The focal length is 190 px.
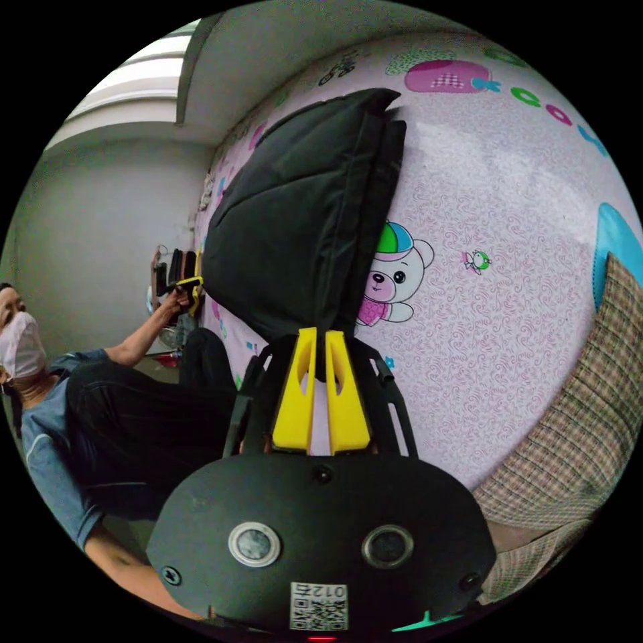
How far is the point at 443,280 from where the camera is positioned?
0.522 ft

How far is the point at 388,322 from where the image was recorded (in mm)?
211

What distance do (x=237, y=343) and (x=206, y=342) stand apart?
140 millimetres

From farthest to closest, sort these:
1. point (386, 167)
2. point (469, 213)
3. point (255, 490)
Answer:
point (386, 167) > point (469, 213) > point (255, 490)

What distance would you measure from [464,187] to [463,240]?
0.056 metres

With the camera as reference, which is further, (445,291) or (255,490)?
(445,291)

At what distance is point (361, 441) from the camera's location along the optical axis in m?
0.059

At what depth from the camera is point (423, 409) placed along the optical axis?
18.5 centimetres

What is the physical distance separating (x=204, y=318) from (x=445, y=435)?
1136 millimetres

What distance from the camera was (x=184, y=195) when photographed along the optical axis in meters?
1.129

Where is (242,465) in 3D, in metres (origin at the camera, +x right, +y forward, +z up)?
(-0.024, 0.044, -0.041)

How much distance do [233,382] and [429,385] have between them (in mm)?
607

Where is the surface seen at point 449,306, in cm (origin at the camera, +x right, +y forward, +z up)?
(12.3, 15.9, 2.0)

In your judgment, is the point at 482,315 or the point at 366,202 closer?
the point at 482,315

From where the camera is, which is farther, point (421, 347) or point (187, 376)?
point (187, 376)

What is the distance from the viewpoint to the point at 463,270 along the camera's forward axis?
0.142 metres

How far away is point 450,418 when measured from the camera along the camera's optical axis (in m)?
0.162

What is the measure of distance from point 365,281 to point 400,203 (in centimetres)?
10.1

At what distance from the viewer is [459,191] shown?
0.407ft

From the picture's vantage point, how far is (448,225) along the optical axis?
14.3cm

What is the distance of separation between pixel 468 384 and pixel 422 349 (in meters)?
0.061

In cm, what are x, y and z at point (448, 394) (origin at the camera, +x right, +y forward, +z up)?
(13.2, 16.4, -7.0)

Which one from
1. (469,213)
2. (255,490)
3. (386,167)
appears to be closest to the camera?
(255,490)
